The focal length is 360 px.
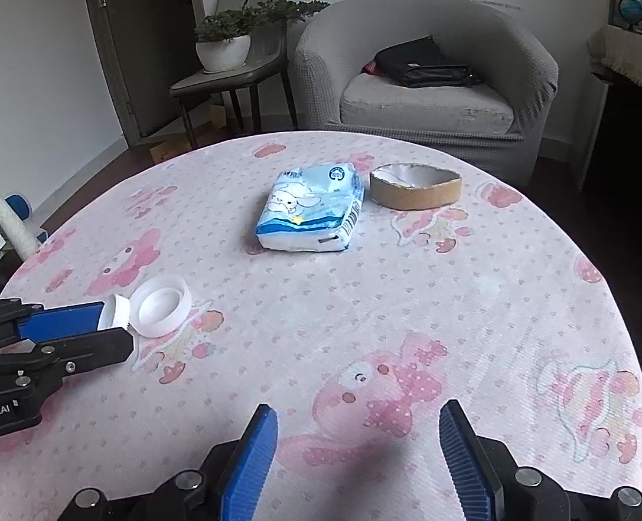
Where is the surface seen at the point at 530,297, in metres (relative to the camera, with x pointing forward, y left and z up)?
(0.167, -0.109, -0.017)

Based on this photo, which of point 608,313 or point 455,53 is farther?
point 455,53

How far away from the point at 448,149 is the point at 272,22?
0.876 m

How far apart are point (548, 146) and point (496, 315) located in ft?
5.153

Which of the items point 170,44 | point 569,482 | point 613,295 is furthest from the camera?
point 170,44

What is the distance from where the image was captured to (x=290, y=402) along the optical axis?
0.473ft

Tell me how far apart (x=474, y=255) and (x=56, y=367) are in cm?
22.3

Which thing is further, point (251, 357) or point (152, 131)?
point (152, 131)

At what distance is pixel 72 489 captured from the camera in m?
0.118

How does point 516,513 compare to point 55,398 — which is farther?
point 55,398

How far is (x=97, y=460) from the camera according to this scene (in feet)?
0.426

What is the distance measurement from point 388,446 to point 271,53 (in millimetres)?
1574

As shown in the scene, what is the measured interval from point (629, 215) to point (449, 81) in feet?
2.822

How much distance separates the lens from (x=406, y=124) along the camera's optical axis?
0.917 m

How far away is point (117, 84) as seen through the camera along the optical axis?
6.306 feet

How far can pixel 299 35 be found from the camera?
4.456 feet

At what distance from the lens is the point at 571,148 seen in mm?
1241

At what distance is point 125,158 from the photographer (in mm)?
2016

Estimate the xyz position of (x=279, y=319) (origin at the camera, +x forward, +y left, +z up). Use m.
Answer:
(0.180, 0.021, -0.029)

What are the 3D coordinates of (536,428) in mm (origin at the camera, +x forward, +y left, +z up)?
(116, -87, -66)

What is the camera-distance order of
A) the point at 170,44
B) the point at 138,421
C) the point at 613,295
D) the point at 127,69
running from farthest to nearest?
the point at 170,44, the point at 127,69, the point at 613,295, the point at 138,421

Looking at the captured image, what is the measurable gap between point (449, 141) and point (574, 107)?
0.810m

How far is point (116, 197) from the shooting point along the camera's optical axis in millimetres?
327
